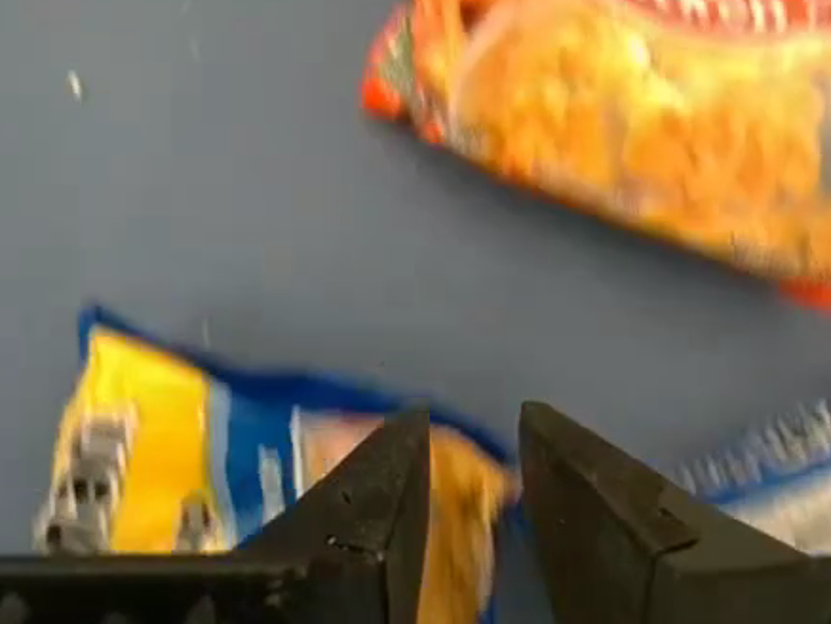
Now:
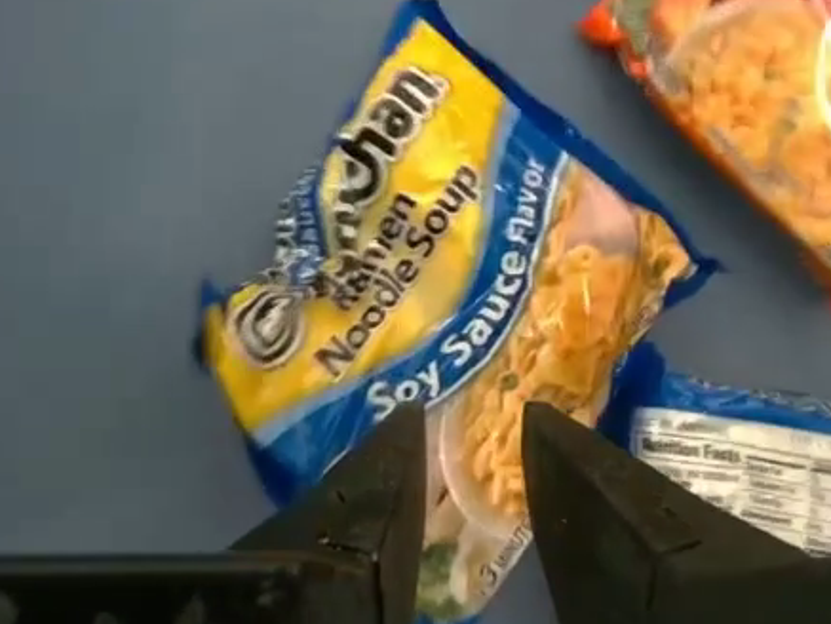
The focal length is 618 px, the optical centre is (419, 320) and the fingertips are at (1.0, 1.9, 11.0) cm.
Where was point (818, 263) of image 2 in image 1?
[732, 269]
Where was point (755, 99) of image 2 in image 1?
[570, 115]
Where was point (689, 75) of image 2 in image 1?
[484, 117]
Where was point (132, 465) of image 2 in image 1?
out of view
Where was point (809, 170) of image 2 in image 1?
[668, 169]
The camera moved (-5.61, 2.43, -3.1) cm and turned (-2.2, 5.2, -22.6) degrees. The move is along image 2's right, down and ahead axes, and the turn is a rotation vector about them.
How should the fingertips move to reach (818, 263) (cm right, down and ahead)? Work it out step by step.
Same point in image 1: (732, 269)
Lens distortion: small
Corrected for the turn = (732, 269) rotated by (2.2, -5.2, 22.6) degrees = (666, 357)
Disparity in x = 666 − 818 = -152 px
Pixels from centre = 666 − 419 = 247 px
Depth = (focal length × move right − pixels from centre × move ahead) / disparity = (618 × (-5.61) − 247 × (-3.1)) / (-152) = (-3466.98 − (-765.7)) / (-152) = -2701.28 / (-152) = 17.8 cm
Right of the camera = (x − centre x) × depth / focal length = (818 − 419) × 17.8 / 618 = 11.5 cm
Down from the camera = (y − centre y) × depth / focal length = (263 − 320) × 17.8 / 618 = -1.6 cm
From the fingertips = (right, down, depth) − fingertips = (11.5, -1.6, 17.8) − (1.0, 1.9, 11.0) = (10.5, -3.5, 6.8) cm
Between the fingers? no
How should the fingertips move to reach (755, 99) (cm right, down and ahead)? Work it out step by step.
Same point in image 1: (570, 115)
Lens distortion: small
Corrected for the turn = (570, 115) rotated by (2.2, -5.2, 22.6) degrees = (585, 157)
Disparity in x = 585 − 755 = -170 px
Pixels from centre = 585 − 419 = 166 px
Depth = (focal length × move right − pixels from centre × move ahead) / disparity = (618 × (-5.61) − 166 × (-3.1)) / (-170) = (-3466.98 − (-514.6)) / (-170) = -2952.38 / (-170) = 17.4 cm
Right of the camera ≈ 9.6 cm
Down from the camera ≈ -6.3 cm
From the fingertips = (right, down, depth) − fingertips = (9.6, -6.3, 17.4) − (1.0, 1.9, 11.0) = (8.6, -8.2, 6.4) cm
Between the fingers? no
